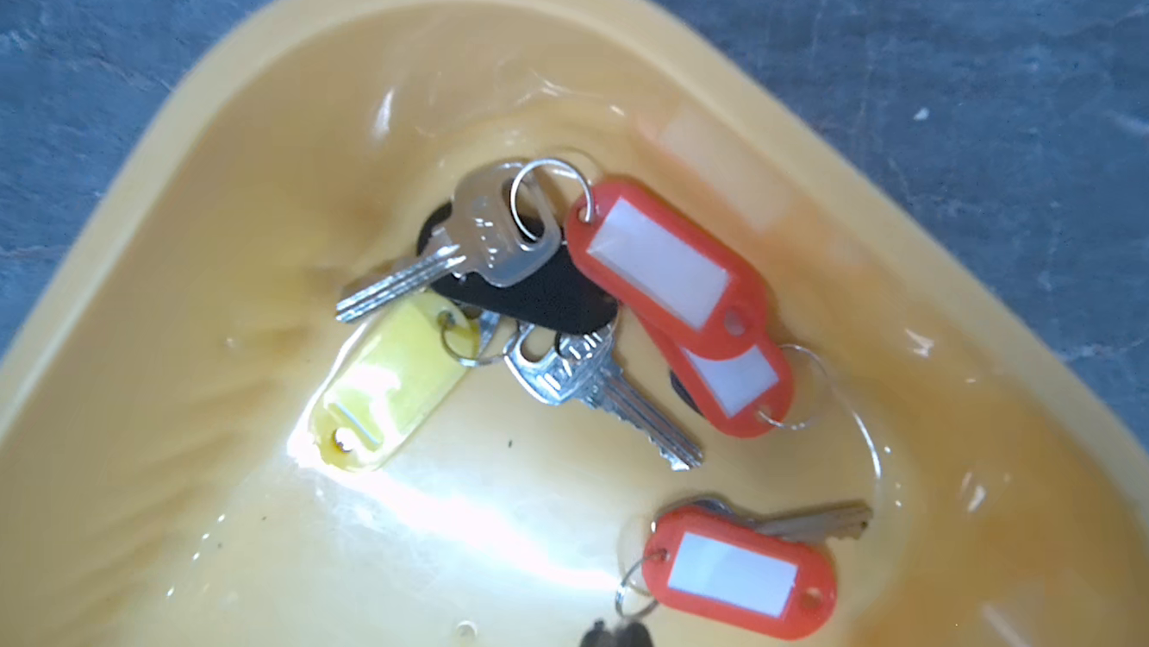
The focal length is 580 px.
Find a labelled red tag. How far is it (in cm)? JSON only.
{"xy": [737, 386], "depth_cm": 13.0}
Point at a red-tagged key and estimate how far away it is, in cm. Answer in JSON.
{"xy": [726, 574], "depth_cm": 13.8}
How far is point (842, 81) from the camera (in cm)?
13.3
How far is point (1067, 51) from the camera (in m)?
0.131
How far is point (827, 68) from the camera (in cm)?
13.2
